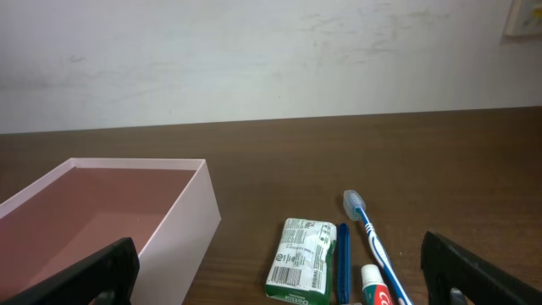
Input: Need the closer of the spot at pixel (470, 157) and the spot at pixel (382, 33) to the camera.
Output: The spot at pixel (470, 157) is closer.
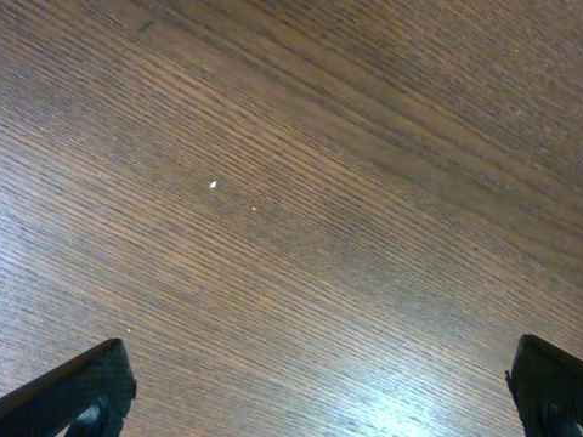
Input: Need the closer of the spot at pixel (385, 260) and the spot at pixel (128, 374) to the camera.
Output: The spot at pixel (128, 374) is closer.
